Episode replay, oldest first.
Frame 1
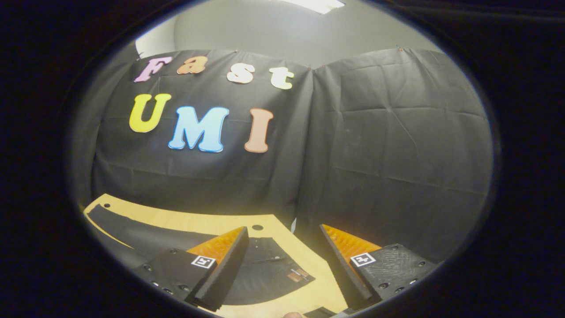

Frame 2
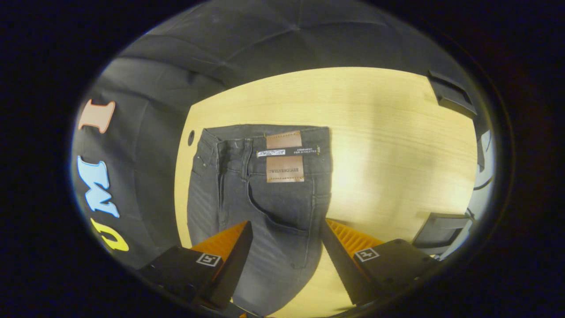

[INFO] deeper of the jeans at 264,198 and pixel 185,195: Pixel 185,195.
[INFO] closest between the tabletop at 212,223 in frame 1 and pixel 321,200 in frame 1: The tabletop at 212,223 in frame 1.
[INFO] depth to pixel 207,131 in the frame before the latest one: 0.694 m.
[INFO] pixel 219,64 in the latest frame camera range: 0.373 m.
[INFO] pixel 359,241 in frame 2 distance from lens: 0.083 m.
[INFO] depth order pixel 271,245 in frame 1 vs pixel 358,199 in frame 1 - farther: Pixel 358,199 in frame 1.
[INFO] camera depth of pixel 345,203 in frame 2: 0.140 m.
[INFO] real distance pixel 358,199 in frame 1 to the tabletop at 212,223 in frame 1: 0.718 m.
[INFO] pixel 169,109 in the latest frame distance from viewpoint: 0.442 m.
